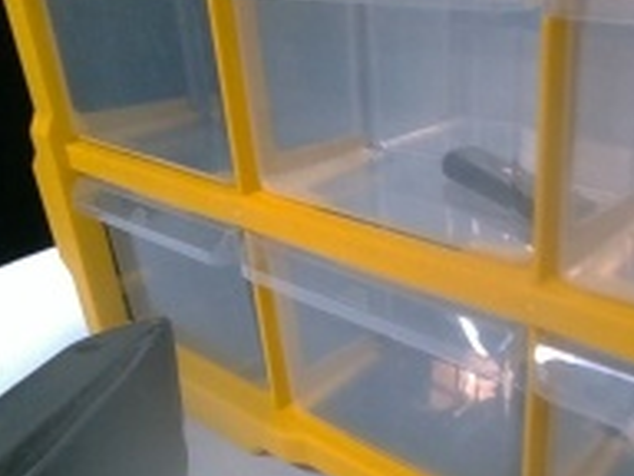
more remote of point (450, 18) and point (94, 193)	point (94, 193)
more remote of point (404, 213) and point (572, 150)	point (404, 213)
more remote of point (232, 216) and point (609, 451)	point (232, 216)
